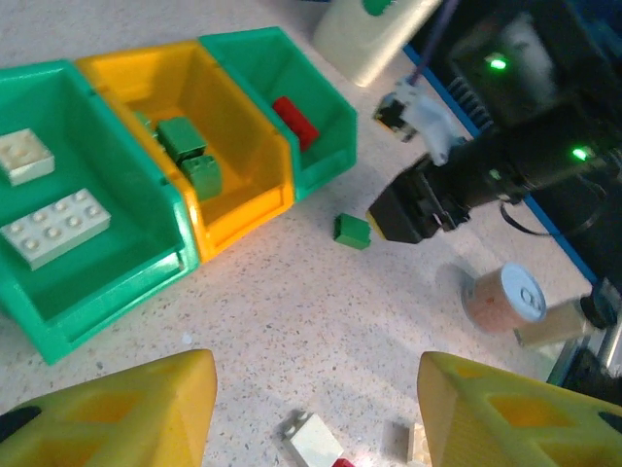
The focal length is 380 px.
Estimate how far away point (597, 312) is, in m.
0.426
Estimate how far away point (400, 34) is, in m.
0.536
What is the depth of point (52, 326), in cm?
22.7
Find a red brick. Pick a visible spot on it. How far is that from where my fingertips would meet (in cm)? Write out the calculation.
Where the fingertips would meet: at (316, 372), depth ≈ 9.3 cm
Red brick: at (293, 119), depth ≈ 45.3 cm
Forward = object depth - fingertip depth = 45.3 - 9.3 = 36.0 cm
Right of the fingertips ≈ -2.2 cm
Down from the fingertips ≈ -17.0 cm
Total distance = √(forward² + right² + down²) = √(36.0² + (-2.2)² + (-17.0)²) = 39.9 cm
